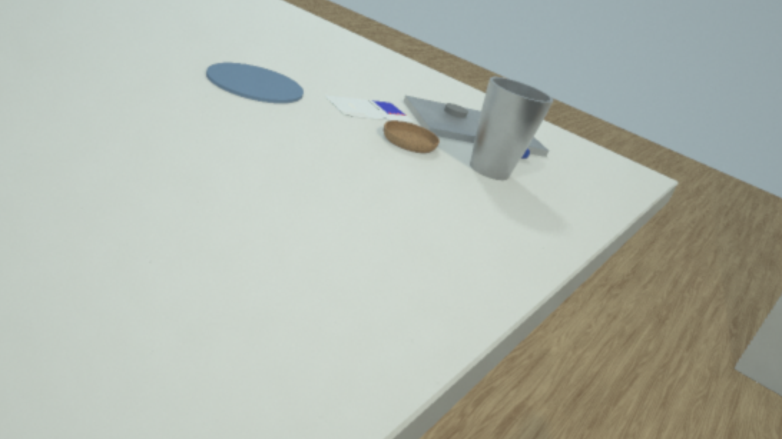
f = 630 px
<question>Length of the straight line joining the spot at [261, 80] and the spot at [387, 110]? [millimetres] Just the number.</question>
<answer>140</answer>
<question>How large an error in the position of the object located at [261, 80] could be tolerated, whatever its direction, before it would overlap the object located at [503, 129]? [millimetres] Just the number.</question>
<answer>180</answer>
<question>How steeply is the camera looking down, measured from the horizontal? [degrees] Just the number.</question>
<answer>27</answer>
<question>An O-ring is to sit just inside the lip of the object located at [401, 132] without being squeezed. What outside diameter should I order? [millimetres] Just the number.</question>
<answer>54</answer>
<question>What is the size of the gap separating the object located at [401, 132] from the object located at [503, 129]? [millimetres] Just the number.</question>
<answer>32</answer>
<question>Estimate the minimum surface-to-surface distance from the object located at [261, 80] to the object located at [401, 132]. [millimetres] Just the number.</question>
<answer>92</answer>
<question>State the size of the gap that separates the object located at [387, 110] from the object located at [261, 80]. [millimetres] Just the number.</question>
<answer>25</answer>
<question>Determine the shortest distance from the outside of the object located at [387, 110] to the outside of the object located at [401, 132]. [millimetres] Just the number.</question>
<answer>25</answer>
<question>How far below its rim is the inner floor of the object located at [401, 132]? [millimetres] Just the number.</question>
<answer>8</answer>
